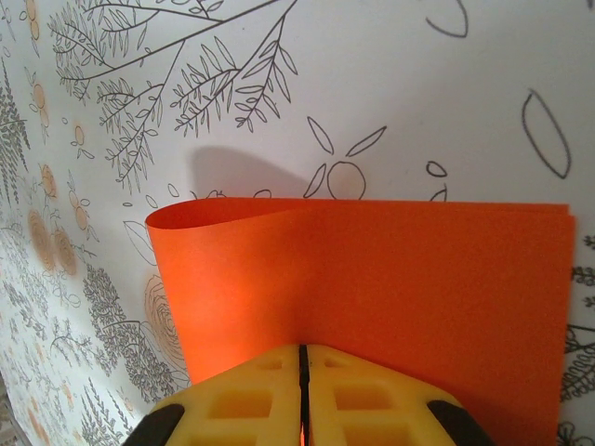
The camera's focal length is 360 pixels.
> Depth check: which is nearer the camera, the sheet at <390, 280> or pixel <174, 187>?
The sheet at <390, 280>
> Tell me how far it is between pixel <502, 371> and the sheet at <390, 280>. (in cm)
Approx. 2.4 centimetres
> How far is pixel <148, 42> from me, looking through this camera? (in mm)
Approx. 106 millimetres
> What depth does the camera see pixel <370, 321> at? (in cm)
Approx. 7.6 centimetres
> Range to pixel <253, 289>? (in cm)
Approx. 8.8 centimetres
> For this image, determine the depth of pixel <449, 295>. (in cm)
Approx. 6.5 centimetres
